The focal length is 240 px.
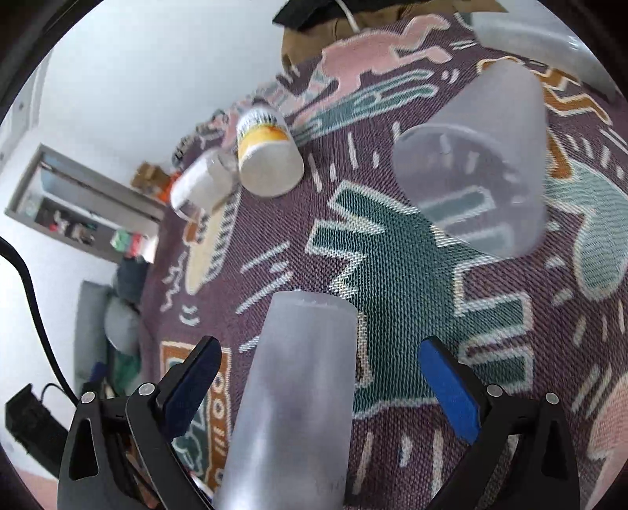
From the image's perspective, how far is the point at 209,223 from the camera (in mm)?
322

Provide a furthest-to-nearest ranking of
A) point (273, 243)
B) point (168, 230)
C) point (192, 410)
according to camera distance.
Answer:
point (168, 230) → point (273, 243) → point (192, 410)

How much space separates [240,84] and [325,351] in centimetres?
186.7

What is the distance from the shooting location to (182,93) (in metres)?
1.233

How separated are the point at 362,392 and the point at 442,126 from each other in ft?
0.506

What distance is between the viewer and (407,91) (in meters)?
0.197

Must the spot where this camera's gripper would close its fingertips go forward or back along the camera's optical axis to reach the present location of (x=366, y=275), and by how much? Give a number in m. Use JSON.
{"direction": "forward", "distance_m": 0.038}

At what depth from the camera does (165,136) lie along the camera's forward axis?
62.83 inches

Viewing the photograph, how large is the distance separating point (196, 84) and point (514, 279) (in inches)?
78.58

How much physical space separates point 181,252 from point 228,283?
0.166 m

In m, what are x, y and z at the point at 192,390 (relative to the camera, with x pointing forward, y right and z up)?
(0.078, -0.050, -0.048)

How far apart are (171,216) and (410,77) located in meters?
0.434

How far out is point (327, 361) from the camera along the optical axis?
116 millimetres

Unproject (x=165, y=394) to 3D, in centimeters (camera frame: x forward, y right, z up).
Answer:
(6.4, -5.3, -4.3)

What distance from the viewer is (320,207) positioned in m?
0.211

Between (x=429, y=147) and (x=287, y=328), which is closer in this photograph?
(x=429, y=147)

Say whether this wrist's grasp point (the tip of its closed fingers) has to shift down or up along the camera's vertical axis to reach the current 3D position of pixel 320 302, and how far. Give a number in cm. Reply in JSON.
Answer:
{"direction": "up", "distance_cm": 1.9}

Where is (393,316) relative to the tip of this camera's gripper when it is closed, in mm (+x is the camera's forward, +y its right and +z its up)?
(19, 48, 7)

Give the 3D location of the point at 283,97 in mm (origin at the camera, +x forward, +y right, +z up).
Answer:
(320, -56, 281)

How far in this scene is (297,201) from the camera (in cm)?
23.0

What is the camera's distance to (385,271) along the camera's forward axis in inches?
6.32

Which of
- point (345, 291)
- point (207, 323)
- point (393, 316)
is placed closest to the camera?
point (393, 316)

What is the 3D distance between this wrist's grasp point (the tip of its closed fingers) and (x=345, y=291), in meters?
0.052

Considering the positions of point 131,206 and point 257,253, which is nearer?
point 257,253

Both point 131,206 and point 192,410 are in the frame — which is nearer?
point 192,410

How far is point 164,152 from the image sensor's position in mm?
1781

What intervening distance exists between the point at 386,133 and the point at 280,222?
136 mm
